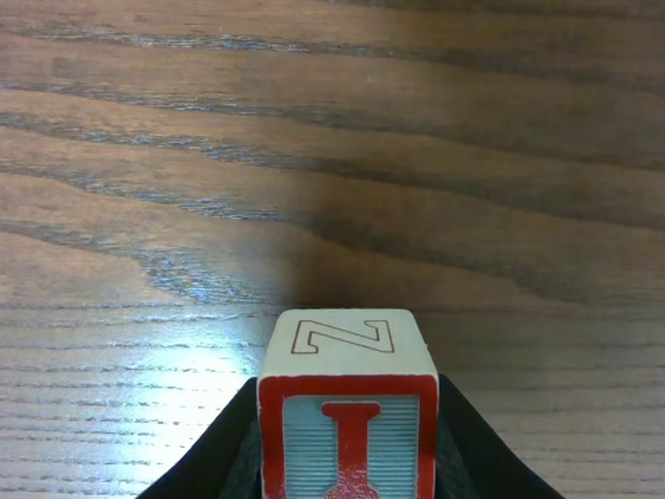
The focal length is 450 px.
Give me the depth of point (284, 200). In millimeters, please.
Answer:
About 110 mm
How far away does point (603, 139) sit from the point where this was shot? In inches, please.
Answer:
About 4.2 in
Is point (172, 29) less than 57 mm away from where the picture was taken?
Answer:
No
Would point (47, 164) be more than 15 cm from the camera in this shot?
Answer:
No
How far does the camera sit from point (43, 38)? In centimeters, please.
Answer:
About 11.0 cm
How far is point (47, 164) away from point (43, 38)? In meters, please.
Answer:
About 0.031 m
